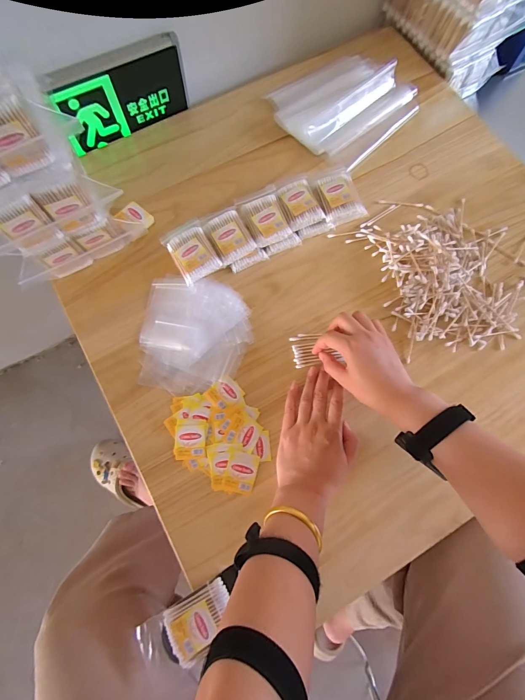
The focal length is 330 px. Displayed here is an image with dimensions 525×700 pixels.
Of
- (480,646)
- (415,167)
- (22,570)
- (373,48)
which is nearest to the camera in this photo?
(480,646)

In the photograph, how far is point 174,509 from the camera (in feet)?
1.38

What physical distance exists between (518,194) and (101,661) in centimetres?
87.4

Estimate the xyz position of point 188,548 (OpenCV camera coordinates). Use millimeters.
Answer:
(-91, 245, 410)

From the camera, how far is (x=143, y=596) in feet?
1.54

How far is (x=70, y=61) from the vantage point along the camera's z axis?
1.492ft

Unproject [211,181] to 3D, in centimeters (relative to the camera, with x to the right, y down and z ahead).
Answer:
(-8.5, -28.3, 55.6)

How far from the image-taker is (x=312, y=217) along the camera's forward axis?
49.6cm

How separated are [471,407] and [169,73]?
674mm

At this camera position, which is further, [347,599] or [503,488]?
[347,599]

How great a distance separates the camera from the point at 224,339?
0.47 m

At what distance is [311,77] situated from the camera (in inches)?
23.65

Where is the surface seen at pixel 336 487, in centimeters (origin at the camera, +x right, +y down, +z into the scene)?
(8.9, 16.6, 40.0)

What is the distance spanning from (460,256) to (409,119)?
10.61 inches

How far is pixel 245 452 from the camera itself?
43.6 centimetres

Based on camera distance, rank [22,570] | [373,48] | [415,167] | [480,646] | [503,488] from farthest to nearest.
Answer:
[22,570], [373,48], [415,167], [480,646], [503,488]

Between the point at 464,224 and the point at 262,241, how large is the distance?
0.32m

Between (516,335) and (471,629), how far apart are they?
37.4cm

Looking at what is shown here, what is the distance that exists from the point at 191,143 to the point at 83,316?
0.35 meters

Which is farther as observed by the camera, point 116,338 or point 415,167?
point 415,167

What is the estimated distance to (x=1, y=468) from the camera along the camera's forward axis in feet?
2.91

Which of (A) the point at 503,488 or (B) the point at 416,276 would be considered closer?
(A) the point at 503,488

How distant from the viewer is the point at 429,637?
39.4 centimetres
